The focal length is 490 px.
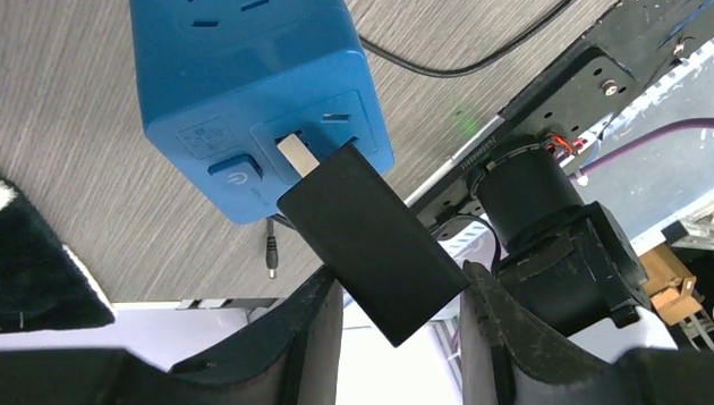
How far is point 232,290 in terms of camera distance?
1.328 ft

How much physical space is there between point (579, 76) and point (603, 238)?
10.0 cm

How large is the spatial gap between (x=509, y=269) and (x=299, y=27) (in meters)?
0.24

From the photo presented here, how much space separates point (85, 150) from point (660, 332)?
0.29 metres

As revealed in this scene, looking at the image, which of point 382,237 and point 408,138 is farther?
point 408,138

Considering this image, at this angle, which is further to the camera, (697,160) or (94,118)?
(697,160)

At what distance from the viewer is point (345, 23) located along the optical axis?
126 mm

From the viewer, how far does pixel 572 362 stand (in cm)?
3.8

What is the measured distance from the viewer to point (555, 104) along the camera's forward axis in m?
0.30

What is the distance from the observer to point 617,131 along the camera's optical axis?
1.232ft

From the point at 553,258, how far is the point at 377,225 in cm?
19.5

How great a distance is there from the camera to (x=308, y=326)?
0.302 ft

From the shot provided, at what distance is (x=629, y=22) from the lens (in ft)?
0.90

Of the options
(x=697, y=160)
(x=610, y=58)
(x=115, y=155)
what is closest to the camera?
(x=115, y=155)

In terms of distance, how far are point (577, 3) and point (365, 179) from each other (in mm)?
197

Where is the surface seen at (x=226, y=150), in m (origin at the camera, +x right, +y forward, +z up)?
(-0.035, 0.138, 0.014)

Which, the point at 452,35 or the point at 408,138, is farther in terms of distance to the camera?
the point at 408,138

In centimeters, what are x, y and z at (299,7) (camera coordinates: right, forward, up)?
(-1.5, 13.1, 5.1)

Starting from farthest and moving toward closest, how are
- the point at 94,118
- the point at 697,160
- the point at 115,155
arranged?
the point at 697,160
the point at 115,155
the point at 94,118

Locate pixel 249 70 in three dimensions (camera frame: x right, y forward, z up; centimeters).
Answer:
(-2.6, 12.4, 3.2)

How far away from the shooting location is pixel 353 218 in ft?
0.42

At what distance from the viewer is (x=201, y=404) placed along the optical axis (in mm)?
49
